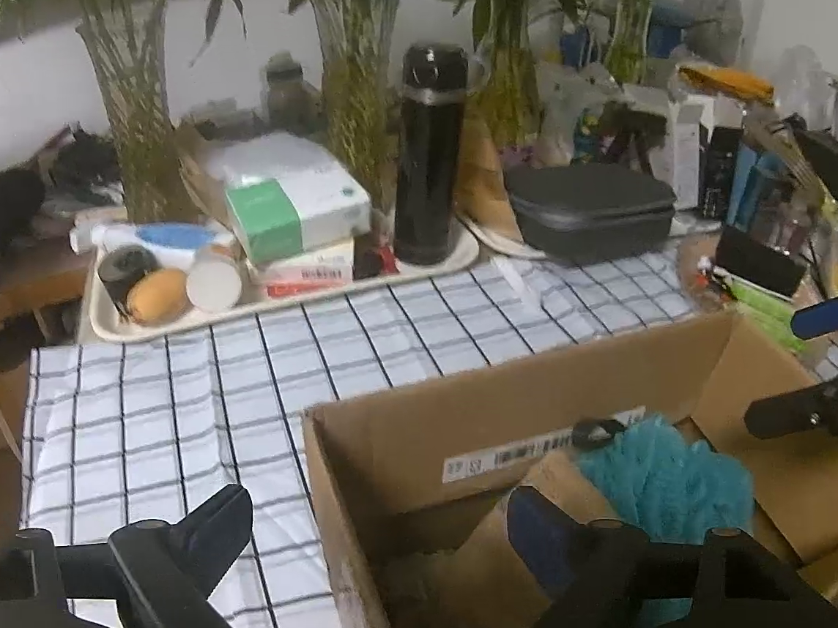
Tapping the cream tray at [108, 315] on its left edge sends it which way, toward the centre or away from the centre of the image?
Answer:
toward the centre
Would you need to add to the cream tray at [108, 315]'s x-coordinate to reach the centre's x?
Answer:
yes
